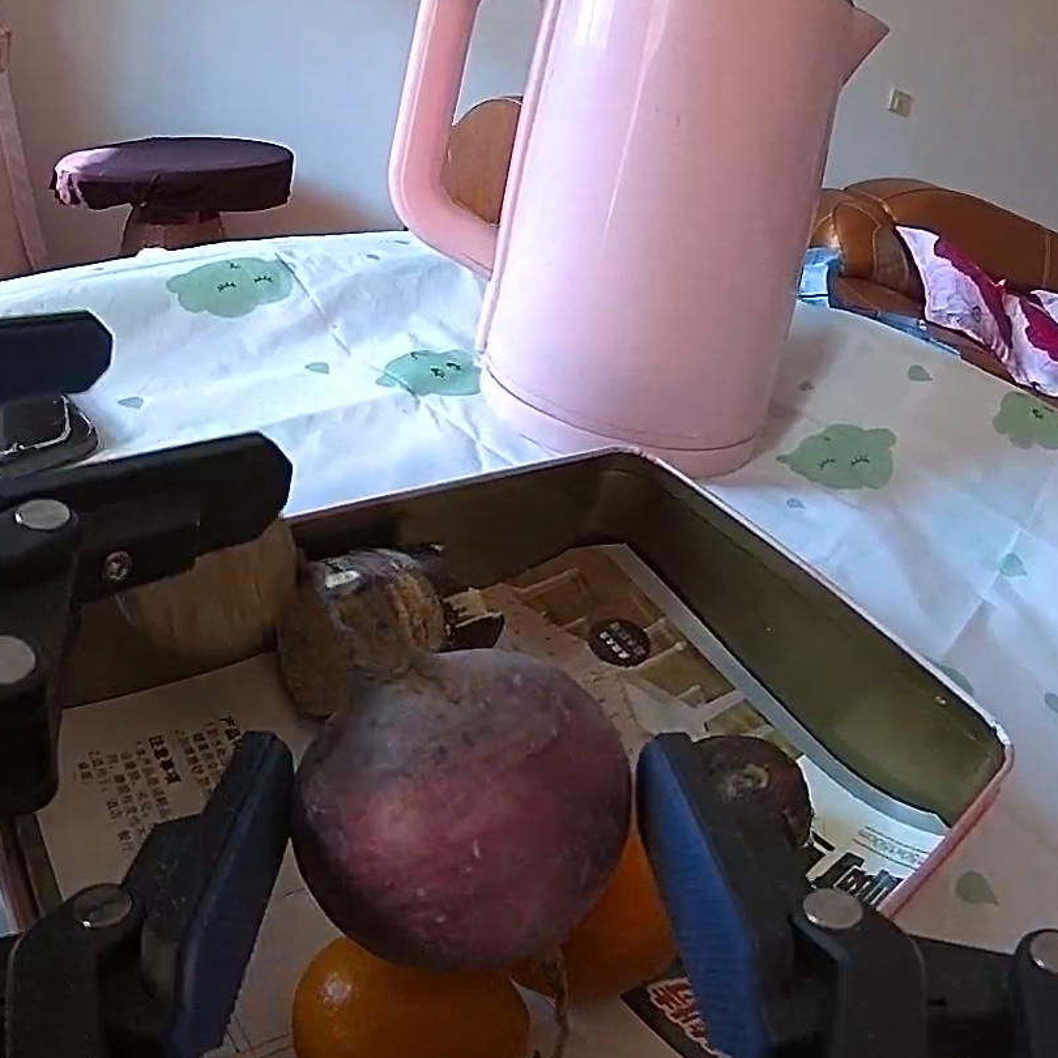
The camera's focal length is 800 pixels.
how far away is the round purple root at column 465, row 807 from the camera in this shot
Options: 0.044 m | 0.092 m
0.092 m
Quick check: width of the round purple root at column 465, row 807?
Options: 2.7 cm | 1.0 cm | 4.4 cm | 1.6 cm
4.4 cm
